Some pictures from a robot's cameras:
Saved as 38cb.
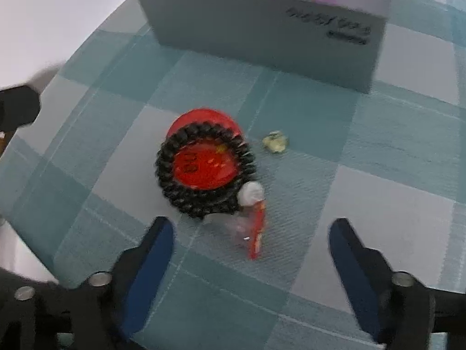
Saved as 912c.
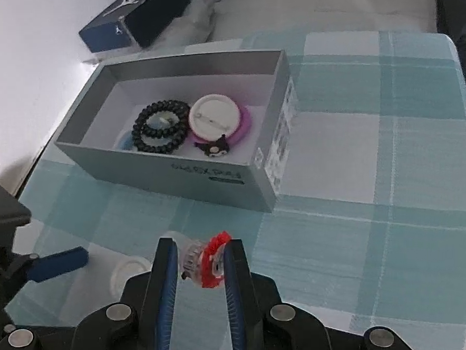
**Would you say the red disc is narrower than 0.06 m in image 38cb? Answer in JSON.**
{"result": true}

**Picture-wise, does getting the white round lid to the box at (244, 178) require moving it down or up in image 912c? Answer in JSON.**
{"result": "down"}

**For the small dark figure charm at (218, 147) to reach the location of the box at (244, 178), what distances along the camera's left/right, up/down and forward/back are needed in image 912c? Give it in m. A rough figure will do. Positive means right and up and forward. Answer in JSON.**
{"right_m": 0.01, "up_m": -0.02, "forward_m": -0.07}

